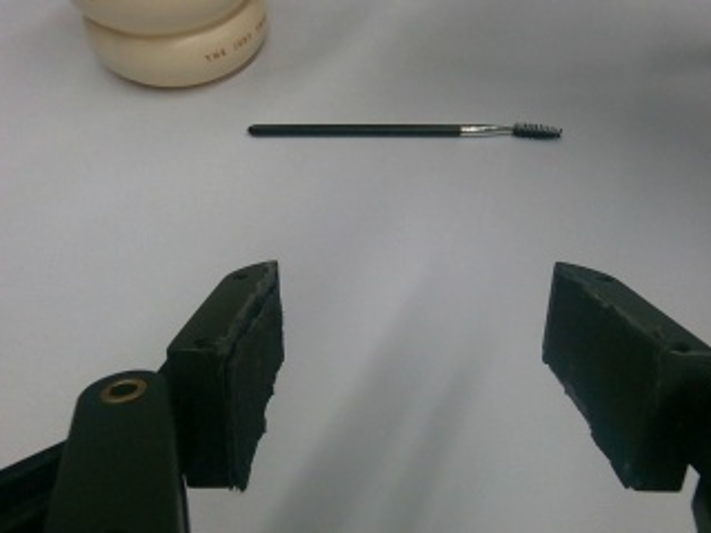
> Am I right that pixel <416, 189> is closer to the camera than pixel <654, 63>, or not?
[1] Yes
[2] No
[1] Yes
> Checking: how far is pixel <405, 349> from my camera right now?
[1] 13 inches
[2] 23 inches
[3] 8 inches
[3] 8 inches
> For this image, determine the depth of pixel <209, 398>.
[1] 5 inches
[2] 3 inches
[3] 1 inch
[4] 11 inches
[2] 3 inches
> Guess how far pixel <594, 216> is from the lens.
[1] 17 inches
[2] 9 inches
[2] 9 inches
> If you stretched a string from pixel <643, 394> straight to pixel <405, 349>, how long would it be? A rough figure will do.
5 inches
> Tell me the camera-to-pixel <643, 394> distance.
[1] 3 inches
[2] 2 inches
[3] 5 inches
[1] 3 inches
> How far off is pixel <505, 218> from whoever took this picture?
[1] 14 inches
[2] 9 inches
[2] 9 inches
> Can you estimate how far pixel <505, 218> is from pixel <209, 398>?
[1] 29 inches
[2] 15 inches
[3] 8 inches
[3] 8 inches
